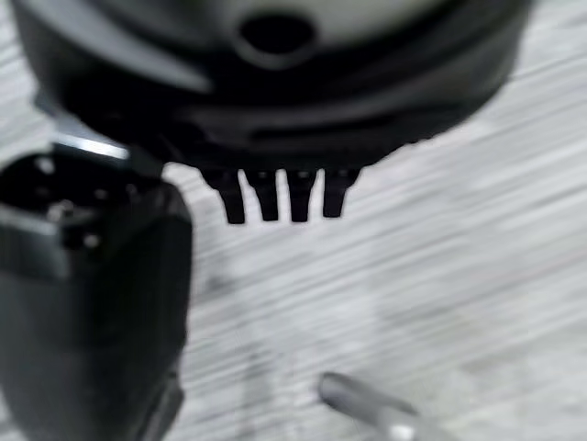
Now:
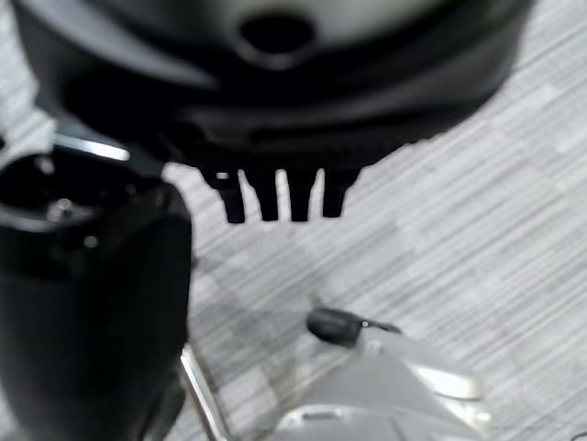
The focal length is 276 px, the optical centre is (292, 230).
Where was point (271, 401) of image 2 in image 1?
hidden
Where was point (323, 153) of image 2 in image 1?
on the gripper
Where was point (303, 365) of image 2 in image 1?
hidden
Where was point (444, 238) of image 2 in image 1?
[327, 255]
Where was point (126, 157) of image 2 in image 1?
on the gripper
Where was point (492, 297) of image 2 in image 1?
[353, 320]
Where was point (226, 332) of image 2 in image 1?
hidden
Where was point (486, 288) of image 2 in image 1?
[350, 311]
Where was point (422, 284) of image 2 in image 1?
[294, 294]
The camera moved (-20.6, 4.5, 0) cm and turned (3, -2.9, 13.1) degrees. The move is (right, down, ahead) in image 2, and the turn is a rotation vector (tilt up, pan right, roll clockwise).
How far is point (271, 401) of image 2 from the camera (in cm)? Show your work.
In image 1: hidden, so can't triangulate
Estimated depth ≈ 59.6 cm
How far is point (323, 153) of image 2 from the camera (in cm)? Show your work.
In image 1: it moves with the camera, so can't triangulate
Estimated depth ≈ 6.8 cm
